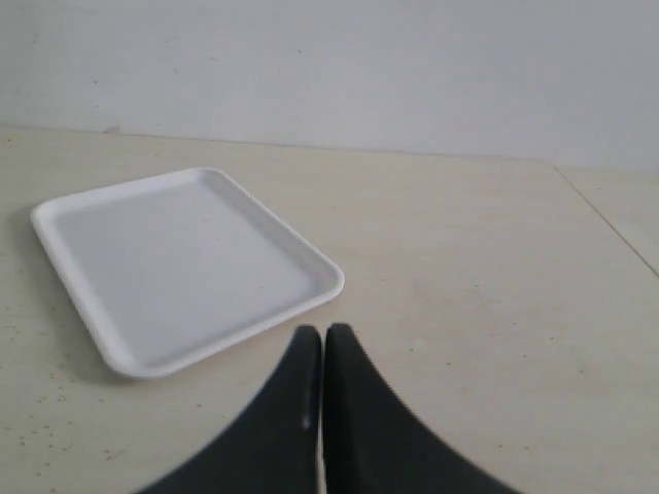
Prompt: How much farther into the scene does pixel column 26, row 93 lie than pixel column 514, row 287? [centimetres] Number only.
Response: 16.7

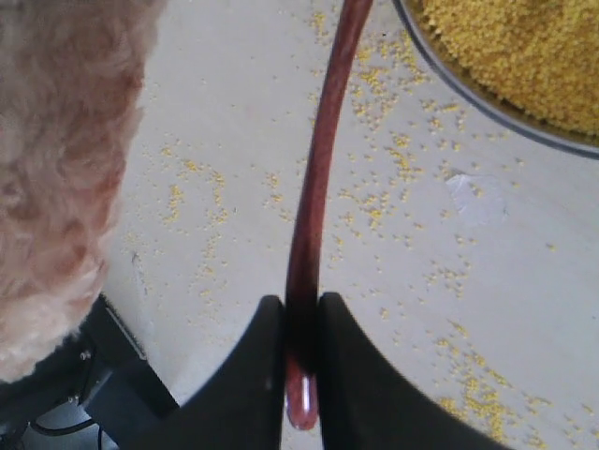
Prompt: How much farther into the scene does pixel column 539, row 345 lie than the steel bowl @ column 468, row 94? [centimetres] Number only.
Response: 6.8

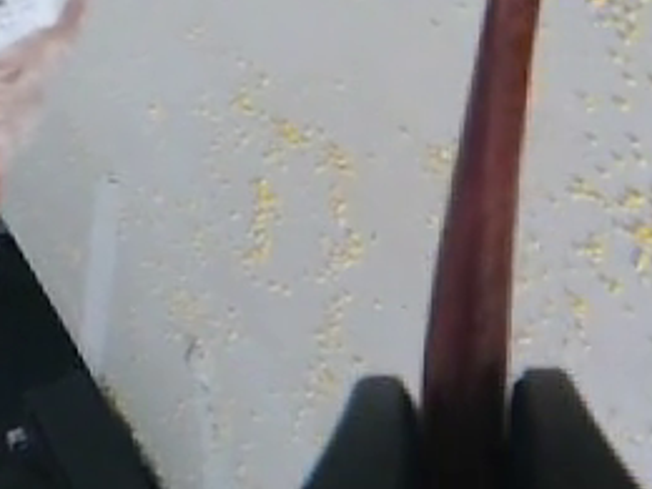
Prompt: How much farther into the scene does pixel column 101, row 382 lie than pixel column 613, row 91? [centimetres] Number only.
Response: 28.7

